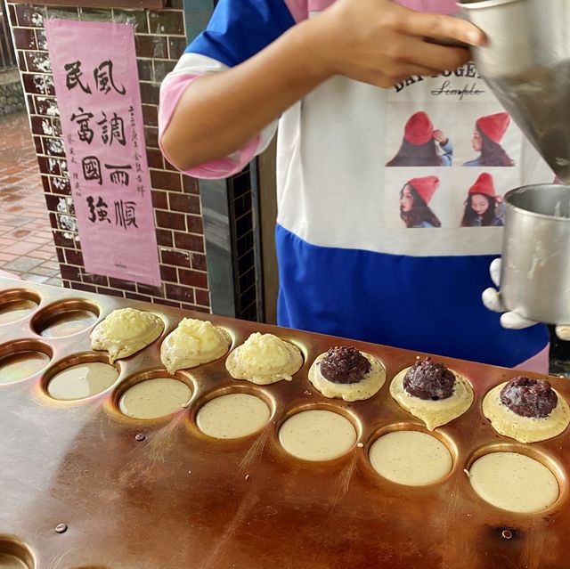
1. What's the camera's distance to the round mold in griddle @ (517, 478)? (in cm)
78.3 centimetres.
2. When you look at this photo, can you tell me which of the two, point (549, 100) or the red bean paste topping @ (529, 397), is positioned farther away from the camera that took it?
The red bean paste topping @ (529, 397).
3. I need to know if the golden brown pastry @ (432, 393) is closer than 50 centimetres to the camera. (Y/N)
N.
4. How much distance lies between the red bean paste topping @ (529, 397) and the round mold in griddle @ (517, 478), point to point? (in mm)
78 millimetres.
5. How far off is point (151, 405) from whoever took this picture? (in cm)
87.3 centimetres.
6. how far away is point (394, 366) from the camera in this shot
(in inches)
35.0 inches.
